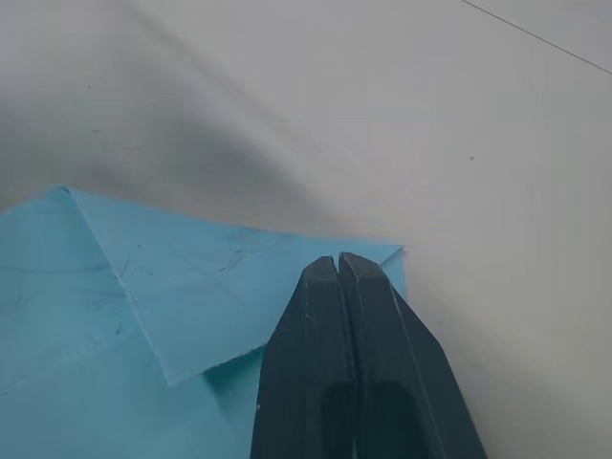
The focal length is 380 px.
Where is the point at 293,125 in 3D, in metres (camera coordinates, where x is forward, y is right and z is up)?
(0.147, -0.005, 0.040)

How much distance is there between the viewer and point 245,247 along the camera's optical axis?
0.361ft

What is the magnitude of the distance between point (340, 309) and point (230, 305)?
3.4 cm

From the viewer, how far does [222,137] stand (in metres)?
0.15

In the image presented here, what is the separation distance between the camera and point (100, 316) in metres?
0.10

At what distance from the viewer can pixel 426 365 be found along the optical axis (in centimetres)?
6.2

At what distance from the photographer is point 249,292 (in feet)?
0.32

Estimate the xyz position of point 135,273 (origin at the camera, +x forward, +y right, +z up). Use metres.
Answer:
(0.099, -0.046, -0.013)

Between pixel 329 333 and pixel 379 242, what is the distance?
0.06 meters

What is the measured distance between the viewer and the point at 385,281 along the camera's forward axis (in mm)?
76

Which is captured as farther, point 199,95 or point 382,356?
point 199,95

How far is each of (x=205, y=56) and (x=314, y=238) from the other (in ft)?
0.38

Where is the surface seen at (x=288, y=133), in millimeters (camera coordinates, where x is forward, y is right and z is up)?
(146, -7, 36)

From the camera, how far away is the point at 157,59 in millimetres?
187

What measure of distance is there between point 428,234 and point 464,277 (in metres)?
0.02

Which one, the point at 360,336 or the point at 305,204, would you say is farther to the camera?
the point at 305,204

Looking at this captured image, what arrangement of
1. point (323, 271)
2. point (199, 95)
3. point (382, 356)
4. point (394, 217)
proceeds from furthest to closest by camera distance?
1. point (199, 95)
2. point (394, 217)
3. point (323, 271)
4. point (382, 356)

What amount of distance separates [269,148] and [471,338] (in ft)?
0.31

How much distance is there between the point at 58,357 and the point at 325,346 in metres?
0.07

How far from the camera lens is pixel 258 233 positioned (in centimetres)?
11.9

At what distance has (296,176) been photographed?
0.442ft

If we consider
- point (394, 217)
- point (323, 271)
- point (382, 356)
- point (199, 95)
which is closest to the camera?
point (382, 356)

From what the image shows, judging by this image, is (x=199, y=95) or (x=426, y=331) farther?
(x=199, y=95)
